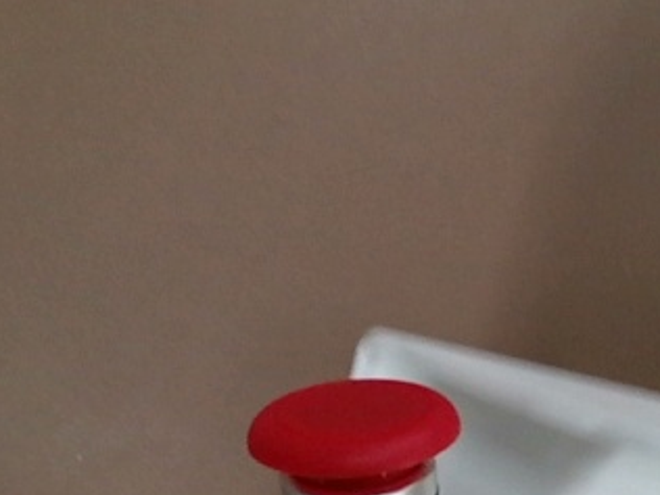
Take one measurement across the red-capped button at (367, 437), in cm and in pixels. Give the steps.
True span ≈ 3.6 cm
Opposite edges: (249, 437), (456, 437)
Span in the image = 456 - 249 = 207 px
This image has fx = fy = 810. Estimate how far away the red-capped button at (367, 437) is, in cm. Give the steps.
Depth = focal length · true span / span in the image = 810 · 3.6 / 207 = 14.1 cm
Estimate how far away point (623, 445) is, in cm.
27.4
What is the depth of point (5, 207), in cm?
33.0
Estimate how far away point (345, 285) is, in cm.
34.4
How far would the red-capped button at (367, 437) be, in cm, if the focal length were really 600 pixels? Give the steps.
Depth = focal length · true span / span in the image = 600 · 3.6 / 207 = 10.4 cm
